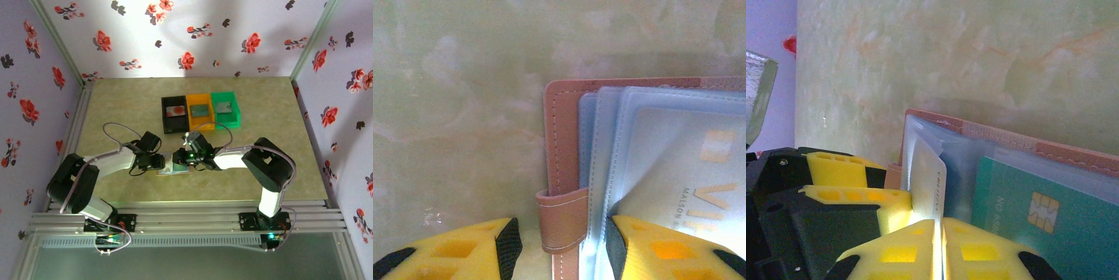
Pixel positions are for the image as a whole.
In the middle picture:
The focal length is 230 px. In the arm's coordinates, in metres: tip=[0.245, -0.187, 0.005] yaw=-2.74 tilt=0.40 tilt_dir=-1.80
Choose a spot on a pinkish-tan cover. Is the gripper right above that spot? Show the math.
Pinkish-tan cover: pixel (561, 140)
Spot straight below the gripper: (562, 211)
Gap right in the picture ≈ -0.003 m
Gap up in the picture ≈ 0.032 m
Picture right, in the arm's axes = (cos(yaw), sin(yaw)) = (cos(-2.74), sin(-2.74)) = (-0.920, -0.391)
Picture up, in the arm's axes = (-sin(yaw), cos(yaw)) = (0.391, -0.920)
Move = gap right * picture right + gap up * picture up = -0.003 * (-0.920, -0.391) + 0.032 * (0.391, -0.920) = (0.015, -0.028) m
Goal = tip + move = (0.245, -0.187) + (0.015, -0.028) = (0.260, -0.215) m
Length of the move = sqrt(0.015^2 + (-0.028)^2) = 0.032 m
Lined up (within 0.02 m)? 0.032 >= 0.02, so no
